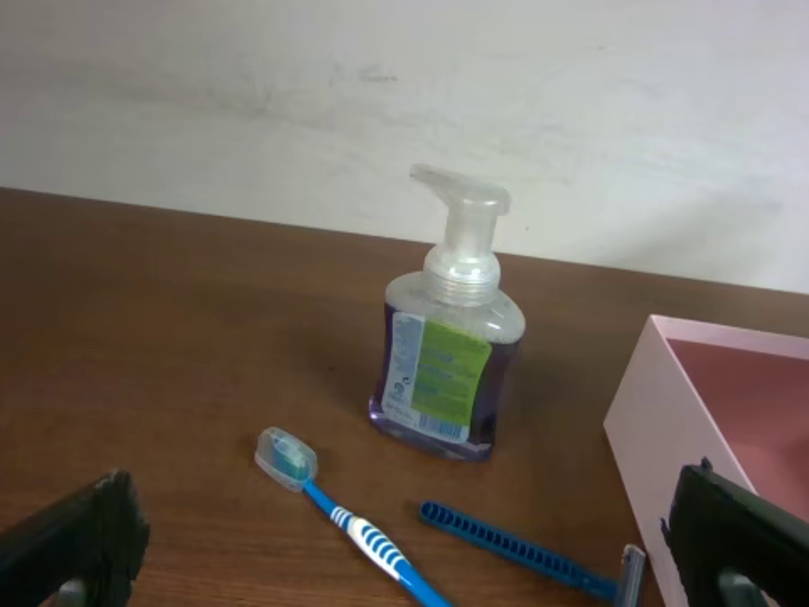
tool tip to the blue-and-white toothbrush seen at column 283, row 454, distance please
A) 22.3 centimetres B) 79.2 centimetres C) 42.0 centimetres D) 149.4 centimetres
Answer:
A
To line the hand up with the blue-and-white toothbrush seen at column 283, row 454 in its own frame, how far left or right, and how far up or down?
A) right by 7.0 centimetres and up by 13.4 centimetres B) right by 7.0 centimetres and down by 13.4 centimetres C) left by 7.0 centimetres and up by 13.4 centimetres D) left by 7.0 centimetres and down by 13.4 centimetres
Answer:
D
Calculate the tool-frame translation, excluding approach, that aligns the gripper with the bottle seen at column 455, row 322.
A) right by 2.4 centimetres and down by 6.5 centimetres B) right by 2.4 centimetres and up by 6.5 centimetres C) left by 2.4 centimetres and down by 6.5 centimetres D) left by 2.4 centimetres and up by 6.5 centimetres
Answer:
A
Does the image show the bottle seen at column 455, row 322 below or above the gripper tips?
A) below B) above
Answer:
B
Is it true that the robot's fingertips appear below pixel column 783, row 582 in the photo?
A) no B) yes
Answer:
A
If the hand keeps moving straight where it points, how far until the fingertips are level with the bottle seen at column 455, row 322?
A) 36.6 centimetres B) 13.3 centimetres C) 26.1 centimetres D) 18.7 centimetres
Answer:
D
